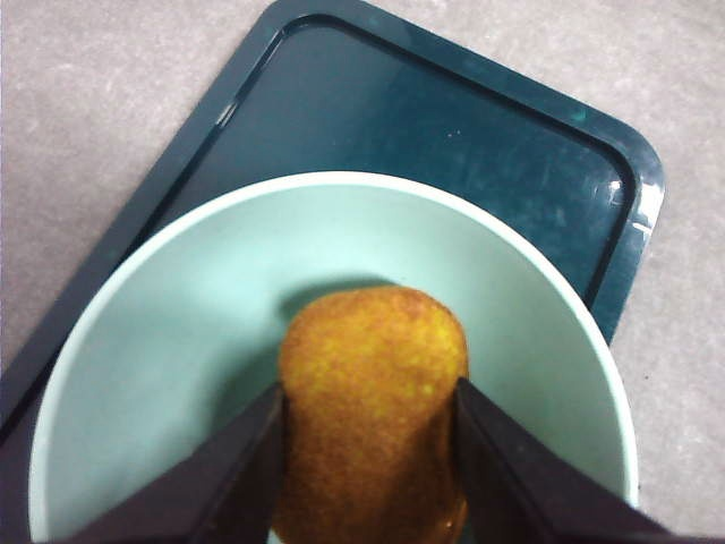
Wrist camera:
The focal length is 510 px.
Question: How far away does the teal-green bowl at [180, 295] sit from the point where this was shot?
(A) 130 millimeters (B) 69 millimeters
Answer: (A)

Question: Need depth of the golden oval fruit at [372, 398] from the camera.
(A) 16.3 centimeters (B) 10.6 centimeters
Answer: (B)

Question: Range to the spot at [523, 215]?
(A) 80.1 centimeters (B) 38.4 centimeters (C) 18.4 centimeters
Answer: (C)

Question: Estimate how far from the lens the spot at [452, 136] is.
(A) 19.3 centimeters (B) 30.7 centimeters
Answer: (A)

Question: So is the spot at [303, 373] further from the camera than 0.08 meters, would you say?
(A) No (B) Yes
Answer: (B)

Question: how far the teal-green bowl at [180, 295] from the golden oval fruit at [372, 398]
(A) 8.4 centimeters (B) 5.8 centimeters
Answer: (B)

